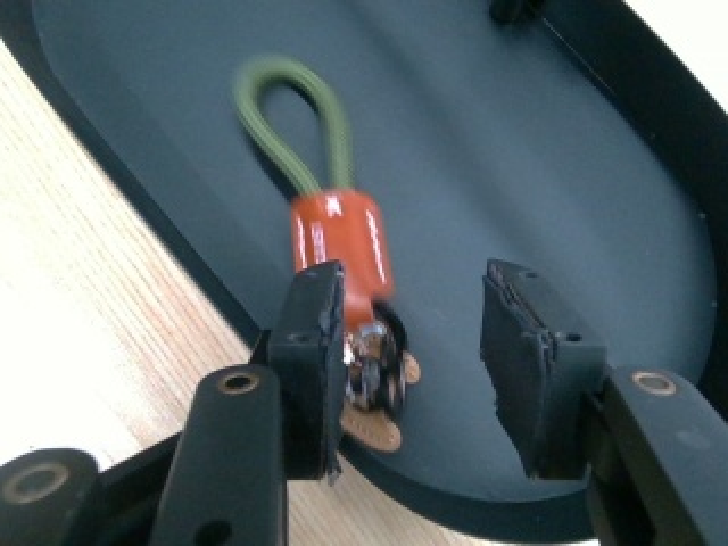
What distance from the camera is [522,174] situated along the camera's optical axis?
0.172m

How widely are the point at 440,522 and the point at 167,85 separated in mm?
170

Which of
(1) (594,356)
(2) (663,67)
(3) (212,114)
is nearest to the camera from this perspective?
(1) (594,356)

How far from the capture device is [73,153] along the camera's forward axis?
17.2 cm

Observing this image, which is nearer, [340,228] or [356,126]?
[340,228]

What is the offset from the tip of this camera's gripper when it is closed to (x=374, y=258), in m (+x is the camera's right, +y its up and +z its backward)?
(-0.007, 0.011, -0.043)

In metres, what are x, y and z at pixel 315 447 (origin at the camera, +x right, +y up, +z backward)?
(-0.007, -0.027, -0.076)

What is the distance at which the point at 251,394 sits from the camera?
0.067 m

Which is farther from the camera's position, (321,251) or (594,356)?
(321,251)

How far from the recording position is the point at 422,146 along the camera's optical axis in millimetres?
174

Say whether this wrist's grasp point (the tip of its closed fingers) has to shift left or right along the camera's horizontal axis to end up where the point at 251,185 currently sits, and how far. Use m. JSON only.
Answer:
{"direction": "left", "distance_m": 0.050}

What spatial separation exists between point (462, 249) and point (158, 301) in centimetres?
10.4

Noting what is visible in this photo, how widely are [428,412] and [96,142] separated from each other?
14.7 centimetres

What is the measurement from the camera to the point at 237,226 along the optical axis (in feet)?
0.557

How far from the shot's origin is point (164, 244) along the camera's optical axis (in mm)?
169

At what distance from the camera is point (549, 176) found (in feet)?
0.565

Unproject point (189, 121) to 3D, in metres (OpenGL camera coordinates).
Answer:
(-0.061, 0.053, -0.175)

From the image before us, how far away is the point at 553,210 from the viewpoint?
17.1 cm

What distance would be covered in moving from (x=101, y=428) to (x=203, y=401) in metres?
0.120

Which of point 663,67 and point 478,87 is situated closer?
point 663,67

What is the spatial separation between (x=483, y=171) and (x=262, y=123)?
7.9 cm

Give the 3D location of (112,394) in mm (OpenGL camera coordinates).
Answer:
(-82, -40, -162)

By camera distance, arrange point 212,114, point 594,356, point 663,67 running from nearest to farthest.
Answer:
point 594,356 < point 663,67 < point 212,114

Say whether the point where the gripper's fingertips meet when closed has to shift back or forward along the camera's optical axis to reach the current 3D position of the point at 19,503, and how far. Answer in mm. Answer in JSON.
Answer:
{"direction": "back", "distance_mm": 60}

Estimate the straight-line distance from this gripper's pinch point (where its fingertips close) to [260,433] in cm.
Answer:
5.9

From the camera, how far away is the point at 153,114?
0.573 feet

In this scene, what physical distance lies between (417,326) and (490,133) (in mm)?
73
